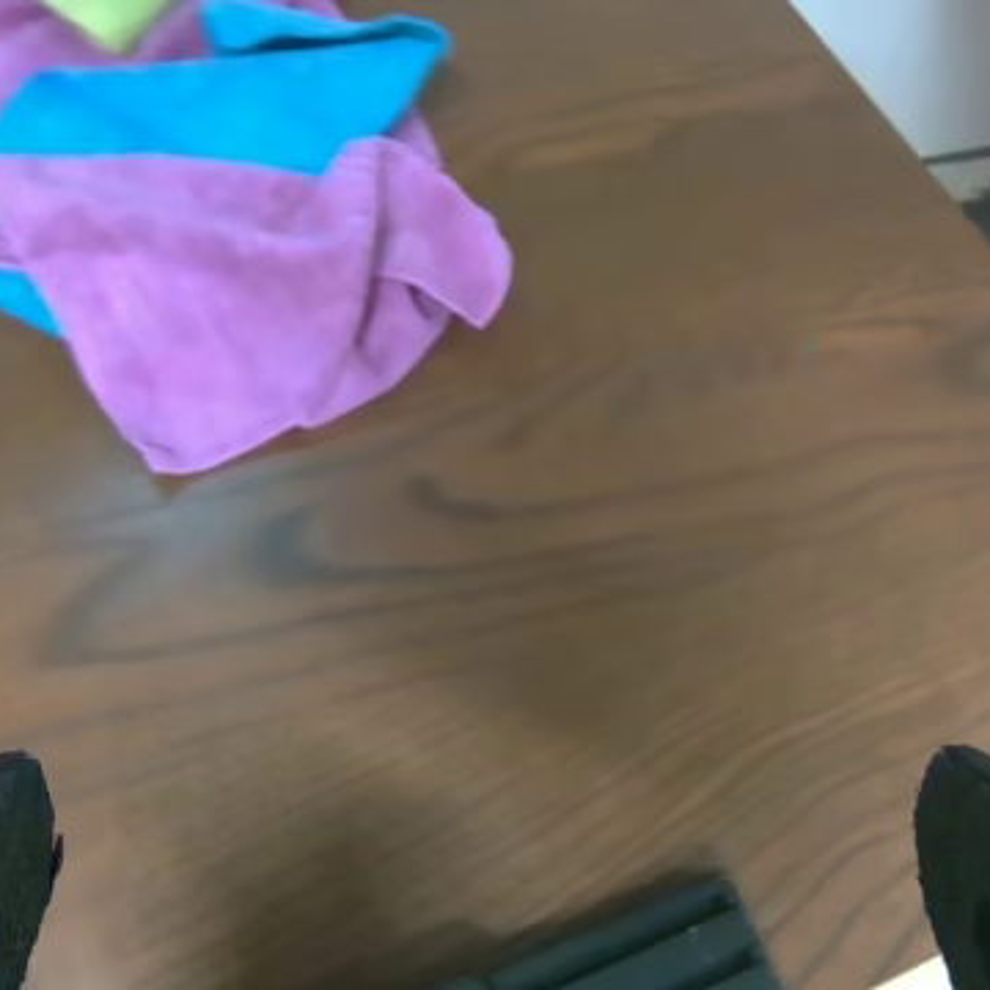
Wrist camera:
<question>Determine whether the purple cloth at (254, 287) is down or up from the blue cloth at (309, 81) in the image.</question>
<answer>down</answer>
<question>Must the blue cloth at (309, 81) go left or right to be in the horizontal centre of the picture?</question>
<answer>right</answer>
